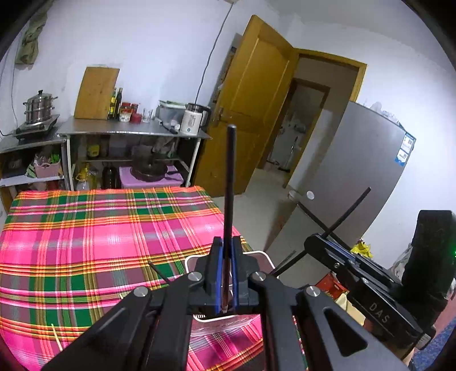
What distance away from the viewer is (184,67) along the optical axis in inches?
49.31

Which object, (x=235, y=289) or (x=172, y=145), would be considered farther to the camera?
(x=172, y=145)

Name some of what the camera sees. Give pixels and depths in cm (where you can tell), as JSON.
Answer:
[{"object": "white container", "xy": [257, 252]}, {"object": "pale wooden stick", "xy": [57, 338]}, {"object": "plaid cloth", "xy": [99, 243], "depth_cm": 32.3}, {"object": "black chopstick", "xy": [229, 183]}, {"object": "wooden door", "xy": [256, 94], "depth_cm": 145.6}]

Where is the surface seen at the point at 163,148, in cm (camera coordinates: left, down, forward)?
(56.4, -43.2, 150.0)

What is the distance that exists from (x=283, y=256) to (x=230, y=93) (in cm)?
140.0

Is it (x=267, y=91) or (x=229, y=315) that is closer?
(x=229, y=315)

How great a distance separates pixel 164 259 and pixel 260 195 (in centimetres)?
218.2

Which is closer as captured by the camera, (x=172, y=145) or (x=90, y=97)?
(x=90, y=97)

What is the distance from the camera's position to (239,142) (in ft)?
5.660

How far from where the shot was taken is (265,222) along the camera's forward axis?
1.927 m

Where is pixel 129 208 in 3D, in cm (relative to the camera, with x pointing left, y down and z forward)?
(28.4, 3.6, 46.5)

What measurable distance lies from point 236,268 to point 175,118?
4.812ft

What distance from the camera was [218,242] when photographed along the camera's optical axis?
4.39 inches

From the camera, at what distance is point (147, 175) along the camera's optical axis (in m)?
1.266

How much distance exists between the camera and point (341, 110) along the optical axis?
79.32 inches

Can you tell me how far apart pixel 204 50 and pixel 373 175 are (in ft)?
5.545

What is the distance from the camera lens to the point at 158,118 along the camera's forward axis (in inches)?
53.40

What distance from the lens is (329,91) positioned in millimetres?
2094
